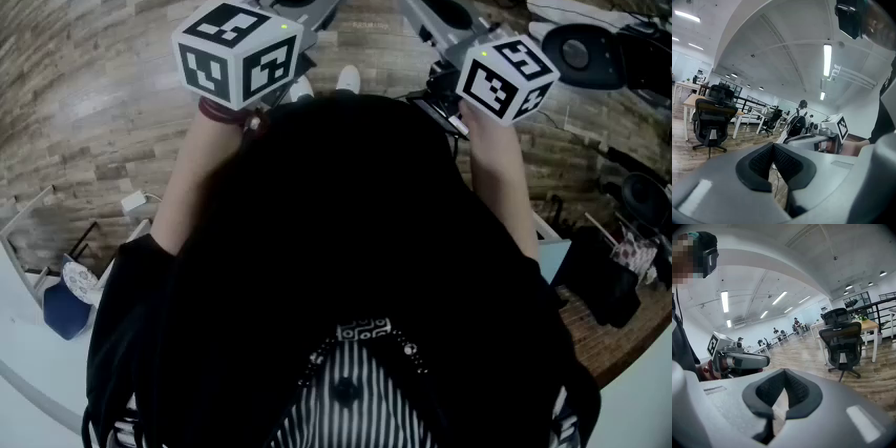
Q: Range to the black office chair at column 711, row 119 (cm)? Leave out the unit.
A: 52
Q: Between the spot at pixel column 775, row 136 and the black office chair at column 711, row 119, what's the distance (cm)? Leave out the unit.
A: 258
Q: How far does the spot at pixel column 733, row 121 sit from the spot at pixel column 769, row 123 (cm)? Leave out the unit.
A: 144
Q: Which one is more distant from the lens: the spot at pixel column 799, row 70 or the spot at pixel column 733, row 121?
A: spot at pixel column 799, row 70
Q: How far away does the spot at pixel column 719, row 111 sit from the point where this was shot (cm)? Leave out the unit.
A: 56
